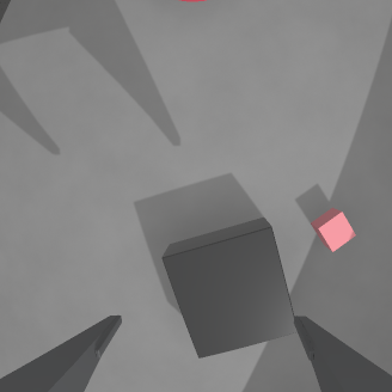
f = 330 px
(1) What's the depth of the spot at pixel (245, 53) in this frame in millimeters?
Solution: 247 millimeters.
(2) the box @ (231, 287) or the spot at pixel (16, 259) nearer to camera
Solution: The box @ (231, 287).
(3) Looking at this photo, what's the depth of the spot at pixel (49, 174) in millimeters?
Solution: 266 millimeters.
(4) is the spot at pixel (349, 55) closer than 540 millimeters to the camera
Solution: Yes.
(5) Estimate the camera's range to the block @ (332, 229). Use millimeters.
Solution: 233 millimeters.
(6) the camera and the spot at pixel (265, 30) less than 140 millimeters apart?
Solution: No.
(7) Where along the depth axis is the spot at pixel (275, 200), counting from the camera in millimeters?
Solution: 256 millimeters.
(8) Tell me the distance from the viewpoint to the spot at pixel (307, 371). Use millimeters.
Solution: 269 millimeters.
